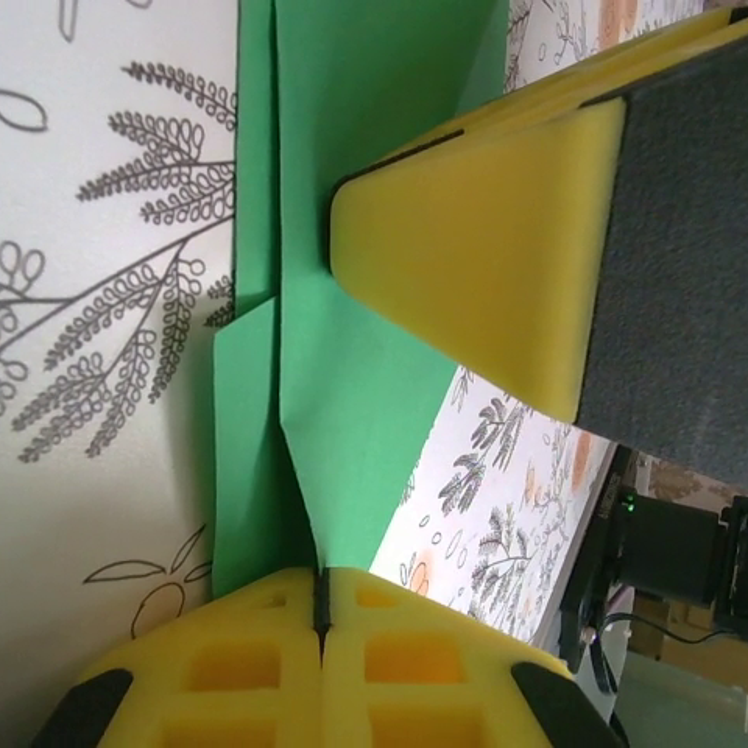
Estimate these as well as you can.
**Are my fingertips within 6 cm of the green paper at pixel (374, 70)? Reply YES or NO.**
NO

